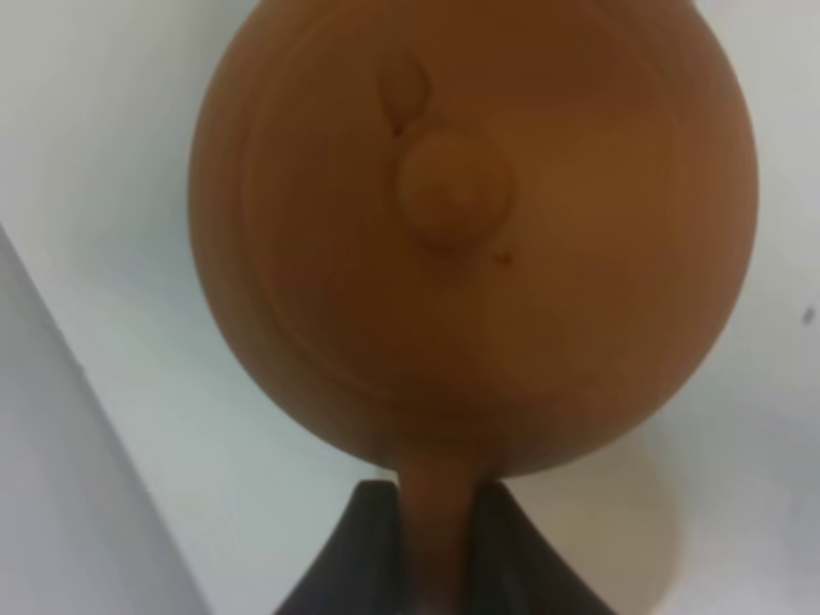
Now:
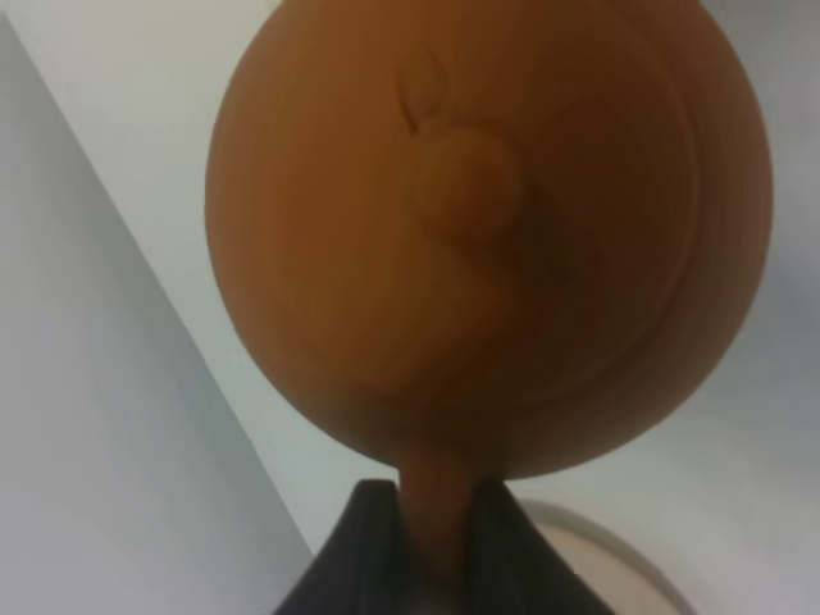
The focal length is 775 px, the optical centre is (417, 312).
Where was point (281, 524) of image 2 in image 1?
[106, 464]
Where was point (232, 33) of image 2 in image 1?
out of view
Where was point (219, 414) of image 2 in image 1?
[25, 330]
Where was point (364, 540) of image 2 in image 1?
on the gripper
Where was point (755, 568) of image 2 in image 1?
[713, 403]
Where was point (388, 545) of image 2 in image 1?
on the gripper
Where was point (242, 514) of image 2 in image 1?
[58, 452]
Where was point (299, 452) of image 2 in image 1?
[149, 366]
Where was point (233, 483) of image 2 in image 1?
[46, 415]
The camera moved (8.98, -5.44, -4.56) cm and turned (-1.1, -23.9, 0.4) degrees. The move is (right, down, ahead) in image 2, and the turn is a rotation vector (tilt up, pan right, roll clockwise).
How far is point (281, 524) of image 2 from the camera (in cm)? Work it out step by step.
In image 1: (106, 464)
Lens distortion: small
With the camera's turn undone = (106, 464) rotated by (1.1, 23.9, -0.4) degrees = (446, 439)
Shift in x = 446 - 281 = 165 px
Pixels from centre = 446 - 417 = 29 px
Depth = (focal length · move right - pixels from centre · move ahead) / shift = (775 · 8.98 - 29 · (-4.56)) / 165 = (6959.5 - (-132.24)) / 165 = 7091.74 / 165 = 43.0 cm
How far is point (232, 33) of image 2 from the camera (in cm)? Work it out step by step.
In image 1: out of view, so can't triangulate
Estimated depth ≈ 28.4 cm
